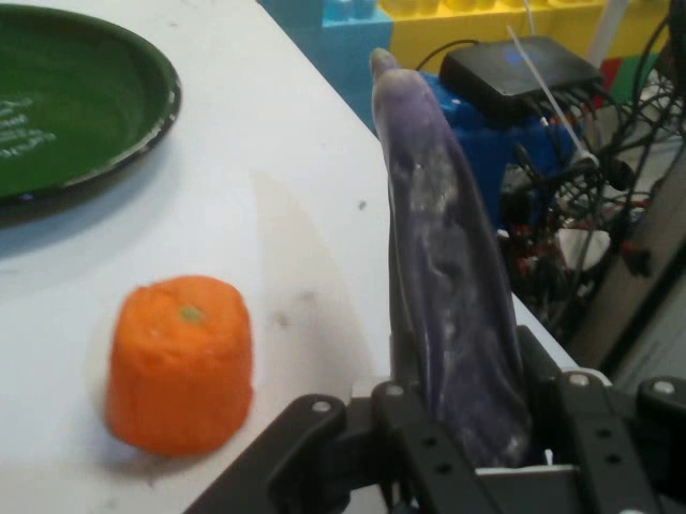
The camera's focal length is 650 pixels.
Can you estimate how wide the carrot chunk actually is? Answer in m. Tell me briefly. 0.054 meters or so.
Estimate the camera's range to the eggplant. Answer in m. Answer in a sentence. I'd estimate 0.170 meters.
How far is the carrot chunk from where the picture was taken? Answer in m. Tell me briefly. Maybe 0.229 meters.
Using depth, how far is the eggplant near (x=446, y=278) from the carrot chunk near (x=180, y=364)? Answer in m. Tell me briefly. Looks like 0.108 meters.
